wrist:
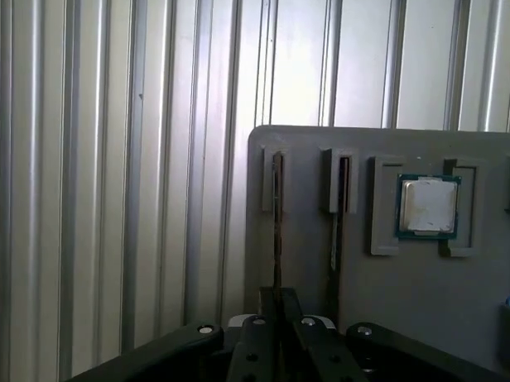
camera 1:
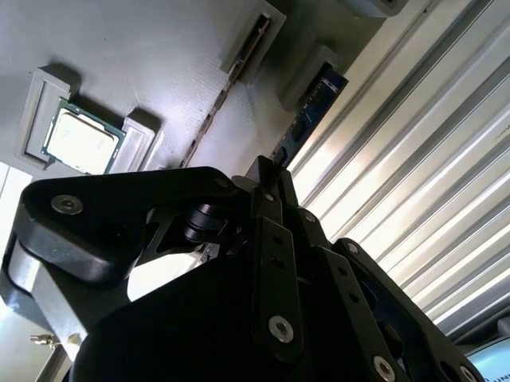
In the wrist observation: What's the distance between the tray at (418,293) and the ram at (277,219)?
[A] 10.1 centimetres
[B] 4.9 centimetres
[A] 10.1 centimetres

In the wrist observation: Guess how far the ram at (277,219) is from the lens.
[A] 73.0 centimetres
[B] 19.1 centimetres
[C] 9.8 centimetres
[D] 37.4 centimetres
[B] 19.1 centimetres

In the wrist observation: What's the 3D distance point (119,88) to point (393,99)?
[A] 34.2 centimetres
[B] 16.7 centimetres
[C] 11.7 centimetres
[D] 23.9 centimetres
[B] 16.7 centimetres

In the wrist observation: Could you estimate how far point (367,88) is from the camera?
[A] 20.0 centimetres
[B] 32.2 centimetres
[A] 20.0 centimetres

